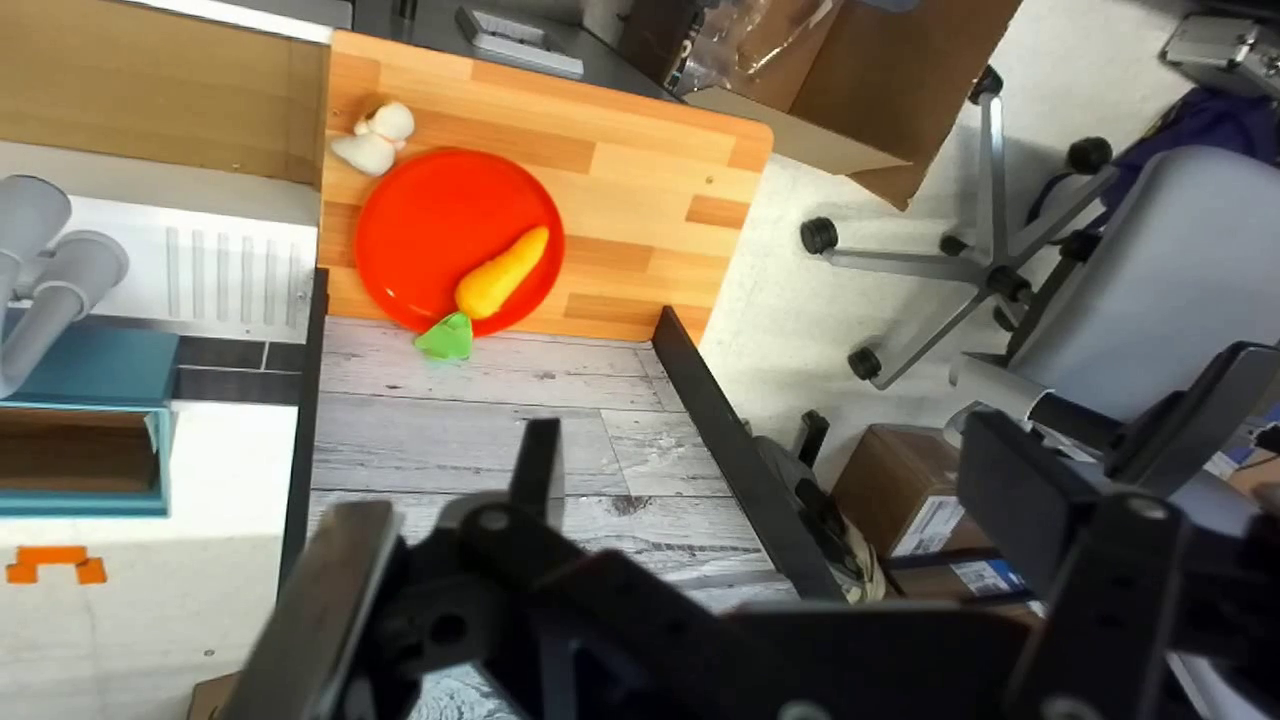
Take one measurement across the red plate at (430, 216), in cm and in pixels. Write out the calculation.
True size ≈ 18.5 cm
Edges: (352, 235), (566, 248)
Apparent size = √((566 − 352)² + (248 − 235)²) = 214 px
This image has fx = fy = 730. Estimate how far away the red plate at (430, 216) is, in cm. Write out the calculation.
Depth = focal length × true size ÷ apparent size = 730 × 18.5 ÷ 214 = 63.1 cm
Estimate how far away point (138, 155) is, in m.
0.640
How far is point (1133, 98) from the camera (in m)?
1.399
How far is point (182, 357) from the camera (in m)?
0.617
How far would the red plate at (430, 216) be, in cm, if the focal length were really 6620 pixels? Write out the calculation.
Depth = focal length × true size ÷ apparent size = 6620 × 18.5 ÷ 214 = 572.3 cm
